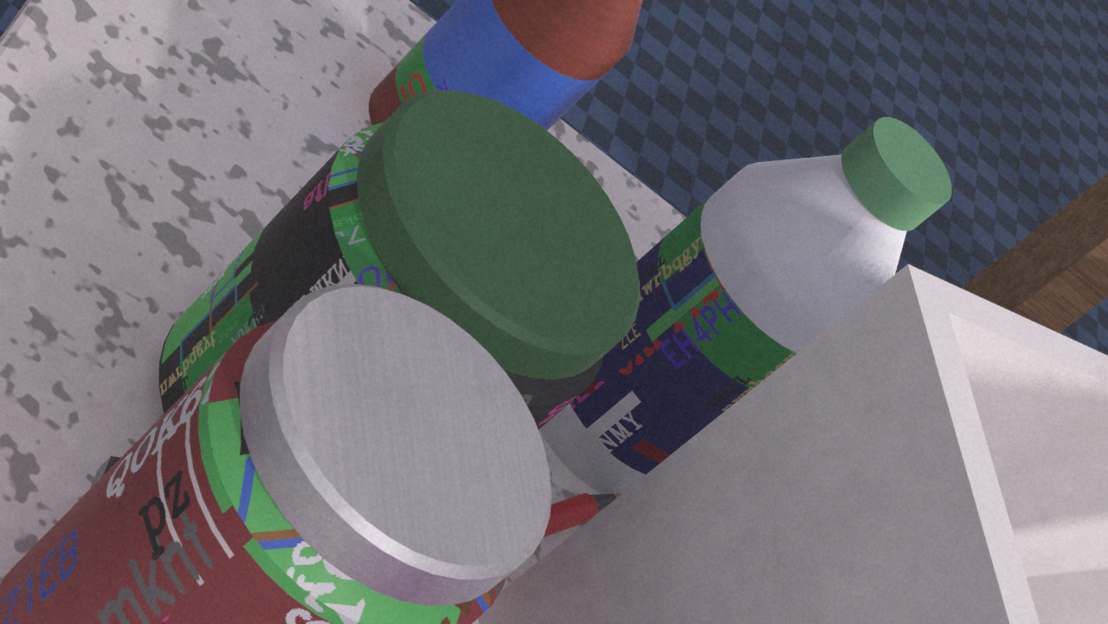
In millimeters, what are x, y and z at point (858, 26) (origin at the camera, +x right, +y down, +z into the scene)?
(411, -386, 3180)

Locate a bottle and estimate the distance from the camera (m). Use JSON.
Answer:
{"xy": [746, 295], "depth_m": 0.661}

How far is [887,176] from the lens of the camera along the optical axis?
645 millimetres

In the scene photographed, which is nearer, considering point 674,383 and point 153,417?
point 153,417

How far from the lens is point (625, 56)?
274.0cm

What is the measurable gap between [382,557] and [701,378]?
0.232m

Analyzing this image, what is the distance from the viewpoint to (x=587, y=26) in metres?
0.702

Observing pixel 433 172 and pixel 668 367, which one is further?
pixel 668 367

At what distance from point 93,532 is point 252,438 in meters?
0.056

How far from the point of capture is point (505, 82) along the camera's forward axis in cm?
71.5

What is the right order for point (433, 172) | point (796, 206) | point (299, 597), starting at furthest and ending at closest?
point (796, 206)
point (433, 172)
point (299, 597)

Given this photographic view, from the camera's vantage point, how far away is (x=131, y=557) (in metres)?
0.489

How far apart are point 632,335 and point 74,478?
0.179 metres

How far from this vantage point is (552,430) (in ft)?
2.325

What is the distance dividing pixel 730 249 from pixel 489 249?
0.388ft

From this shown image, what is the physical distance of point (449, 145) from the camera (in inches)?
22.73

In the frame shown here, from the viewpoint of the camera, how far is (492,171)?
58.3 cm

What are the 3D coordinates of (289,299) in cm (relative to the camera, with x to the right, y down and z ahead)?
(-6.4, -0.3, 57.3)
